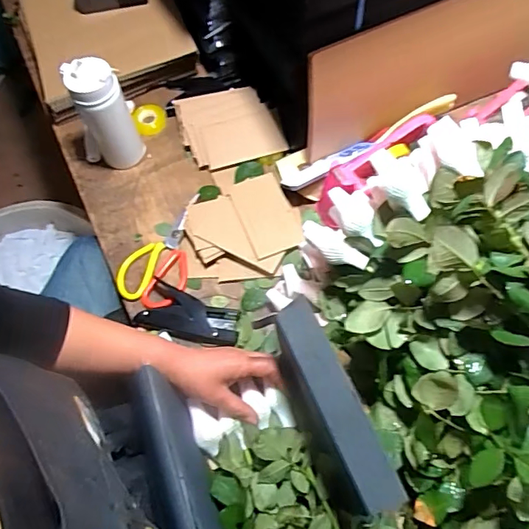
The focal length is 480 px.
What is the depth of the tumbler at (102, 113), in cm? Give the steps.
Edge pixels: (85, 57), (122, 169)
True span ≈ 19.3 cm
Span in pixels = sqrt((122 - 85)^2 + (169 - 57)^2) = 118 px
Distance = focal length * true span / span in pixels = 480 * 19.3 / 118 = 78.5 cm
